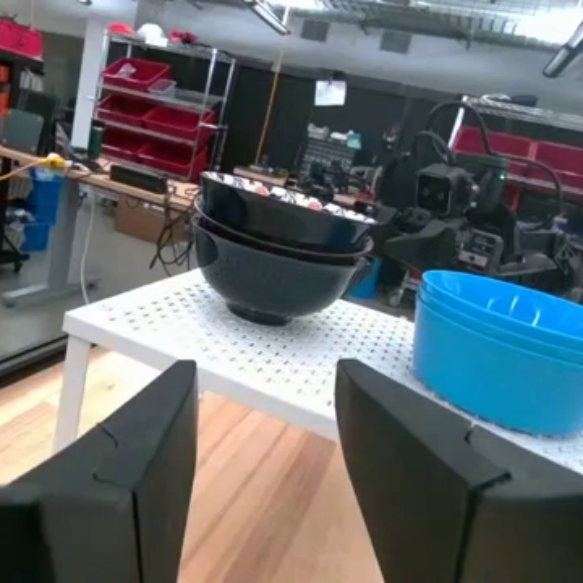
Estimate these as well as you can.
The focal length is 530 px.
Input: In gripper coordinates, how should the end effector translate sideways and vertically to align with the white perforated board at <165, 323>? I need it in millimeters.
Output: 44 to the left / 64 down
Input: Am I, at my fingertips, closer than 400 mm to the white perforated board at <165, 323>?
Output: Yep
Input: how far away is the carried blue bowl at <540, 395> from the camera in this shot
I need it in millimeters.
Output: 256
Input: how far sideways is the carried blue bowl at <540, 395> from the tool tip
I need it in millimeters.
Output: 145 to the right
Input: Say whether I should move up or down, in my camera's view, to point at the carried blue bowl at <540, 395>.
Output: down
